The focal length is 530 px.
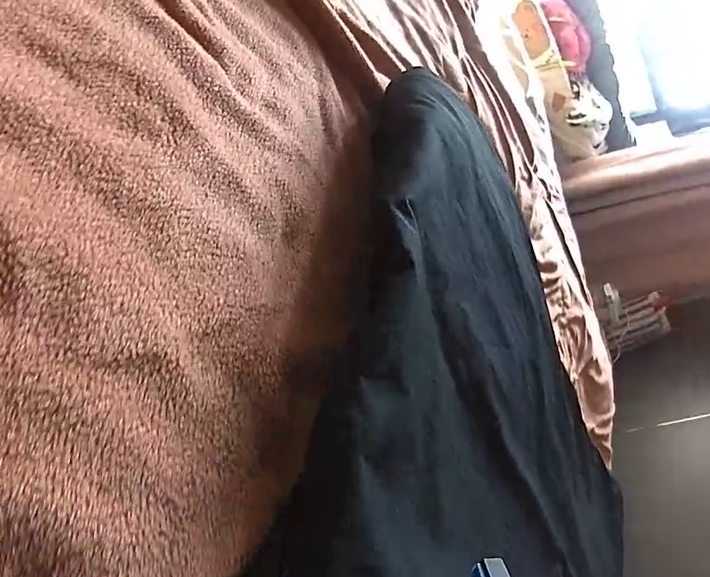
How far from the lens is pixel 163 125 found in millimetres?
123

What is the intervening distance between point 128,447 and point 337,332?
8.9cm

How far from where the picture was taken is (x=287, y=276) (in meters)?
0.153

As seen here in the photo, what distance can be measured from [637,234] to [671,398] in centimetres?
63.9

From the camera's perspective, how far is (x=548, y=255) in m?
0.719

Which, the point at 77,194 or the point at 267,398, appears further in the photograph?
the point at 267,398

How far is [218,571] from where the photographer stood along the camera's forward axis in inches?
3.57

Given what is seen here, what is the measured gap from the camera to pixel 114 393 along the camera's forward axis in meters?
0.085

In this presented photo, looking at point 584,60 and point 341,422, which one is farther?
point 584,60

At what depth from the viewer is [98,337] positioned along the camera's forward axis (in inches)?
3.38

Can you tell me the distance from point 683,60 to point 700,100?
215mm

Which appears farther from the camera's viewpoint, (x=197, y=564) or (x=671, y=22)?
(x=671, y=22)

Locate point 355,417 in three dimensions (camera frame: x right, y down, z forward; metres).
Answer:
(0.000, 0.030, 0.123)

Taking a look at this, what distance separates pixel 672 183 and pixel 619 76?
477mm

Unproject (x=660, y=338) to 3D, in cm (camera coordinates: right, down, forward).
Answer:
(126.7, 14.2, 196.6)

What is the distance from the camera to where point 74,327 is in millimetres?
82

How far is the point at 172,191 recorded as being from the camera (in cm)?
11.7
